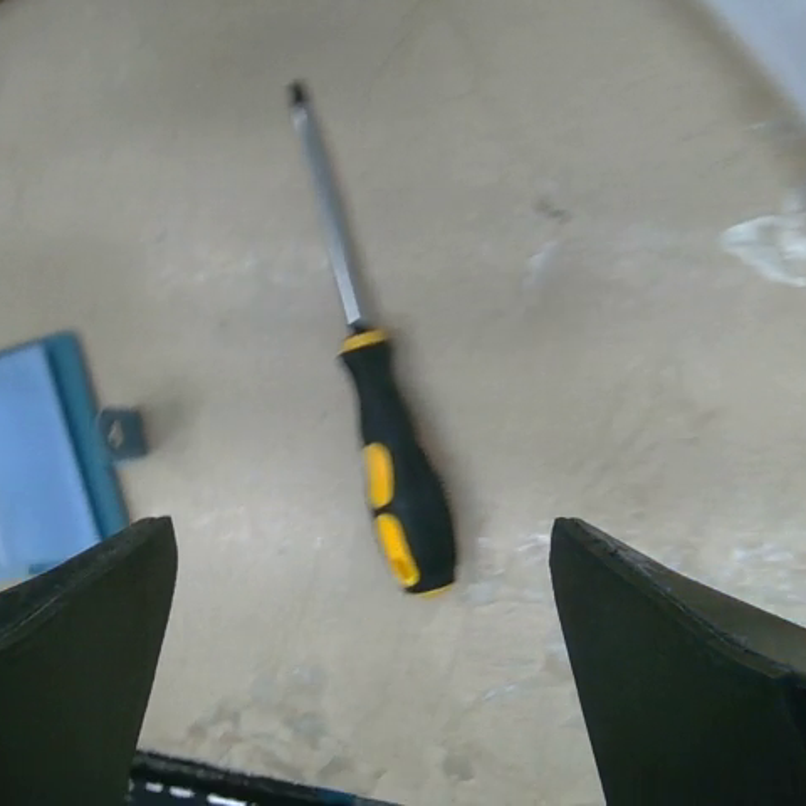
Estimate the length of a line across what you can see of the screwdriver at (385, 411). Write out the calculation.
Actual span ≈ 19.9 cm
Endpoints: (304, 87), (431, 594)
Span in pixels = √((431 - 304)² + (594 - 87)²) = 523 px
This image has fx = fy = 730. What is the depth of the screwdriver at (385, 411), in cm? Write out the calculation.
Depth = focal length · actual span / span in pixels = 730 · 19.9 / 523 = 27.8 cm
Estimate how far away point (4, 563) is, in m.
0.34
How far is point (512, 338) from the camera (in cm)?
27.8
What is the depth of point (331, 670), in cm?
31.7
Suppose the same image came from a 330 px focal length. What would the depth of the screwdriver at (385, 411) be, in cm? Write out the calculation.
Depth = focal length · actual span / span in pixels = 330 · 19.9 / 523 = 12.6 cm
